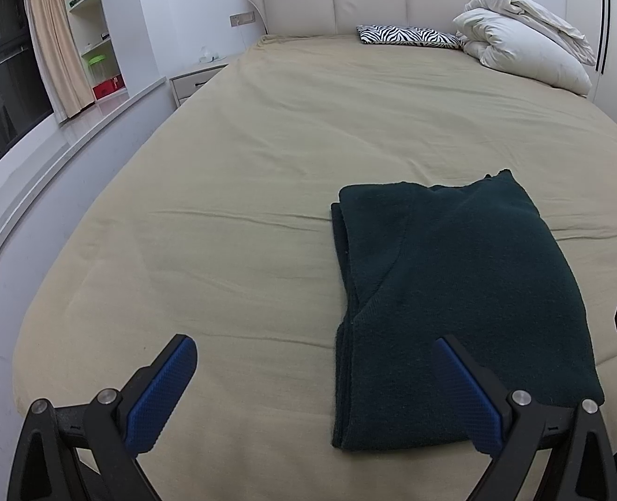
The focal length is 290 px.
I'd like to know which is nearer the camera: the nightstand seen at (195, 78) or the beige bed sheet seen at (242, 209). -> Should be the beige bed sheet.
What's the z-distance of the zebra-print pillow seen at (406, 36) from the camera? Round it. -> Its depth is about 133 centimeters.
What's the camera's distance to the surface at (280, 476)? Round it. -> 14 centimeters from the camera.
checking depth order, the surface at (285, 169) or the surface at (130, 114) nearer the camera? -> The nearer one is the surface at (285, 169).
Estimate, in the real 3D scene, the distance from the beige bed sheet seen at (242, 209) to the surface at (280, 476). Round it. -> About 27 centimeters.
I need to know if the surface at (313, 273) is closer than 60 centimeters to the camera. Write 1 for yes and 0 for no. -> 1
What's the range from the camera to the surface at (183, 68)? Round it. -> 190 centimeters, roughly.
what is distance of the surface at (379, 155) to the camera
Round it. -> It's about 39 centimeters away.
